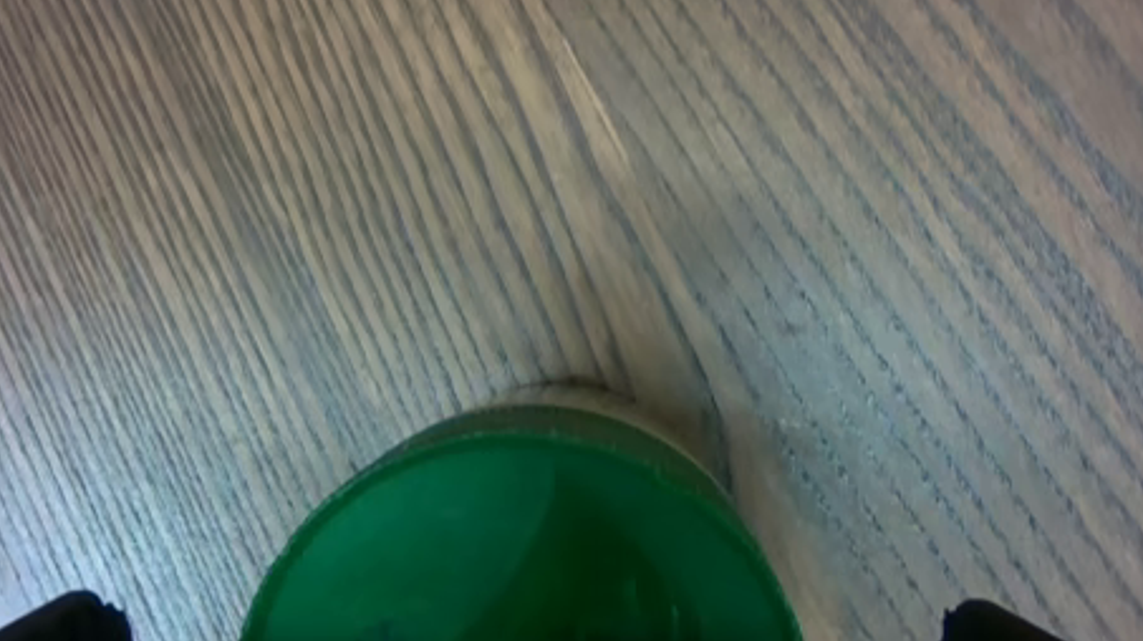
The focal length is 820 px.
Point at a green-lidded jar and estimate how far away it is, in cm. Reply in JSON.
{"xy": [518, 609], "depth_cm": 8.8}
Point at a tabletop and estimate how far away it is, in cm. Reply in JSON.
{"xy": [884, 193], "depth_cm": 17.0}
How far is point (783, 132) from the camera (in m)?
0.172
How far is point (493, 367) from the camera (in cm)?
17.5
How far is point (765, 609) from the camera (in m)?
0.086
